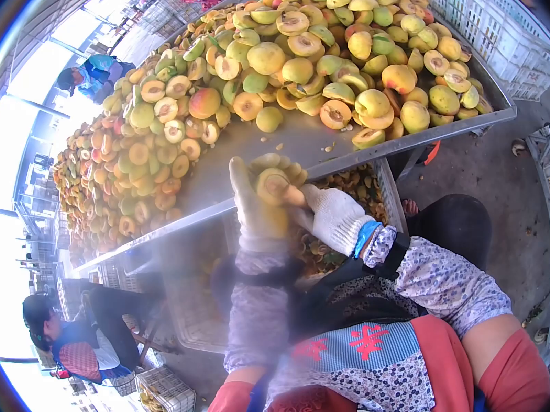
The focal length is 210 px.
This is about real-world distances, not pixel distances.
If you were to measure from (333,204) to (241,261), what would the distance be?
5.88 inches

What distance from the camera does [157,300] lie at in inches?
38.35

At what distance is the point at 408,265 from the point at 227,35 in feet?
1.75

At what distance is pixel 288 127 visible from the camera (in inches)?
16.86

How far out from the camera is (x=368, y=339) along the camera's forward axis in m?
0.20

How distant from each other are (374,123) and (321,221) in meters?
0.19

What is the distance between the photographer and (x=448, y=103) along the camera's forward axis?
0.797 feet

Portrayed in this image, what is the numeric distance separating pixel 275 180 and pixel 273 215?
0.05 metres

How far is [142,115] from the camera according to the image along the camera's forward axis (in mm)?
371

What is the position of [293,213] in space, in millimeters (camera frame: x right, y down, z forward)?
(27, 11, 304)

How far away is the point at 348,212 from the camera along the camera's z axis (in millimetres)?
276

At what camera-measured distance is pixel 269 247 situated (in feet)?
0.94

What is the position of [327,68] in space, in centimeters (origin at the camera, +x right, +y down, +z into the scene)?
(8.9, -24.5, 30.9)

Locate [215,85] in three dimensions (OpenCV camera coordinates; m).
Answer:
(-0.139, -0.276, 0.414)

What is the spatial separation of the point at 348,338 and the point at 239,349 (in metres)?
0.17

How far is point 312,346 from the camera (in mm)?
220

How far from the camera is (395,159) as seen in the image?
586 mm
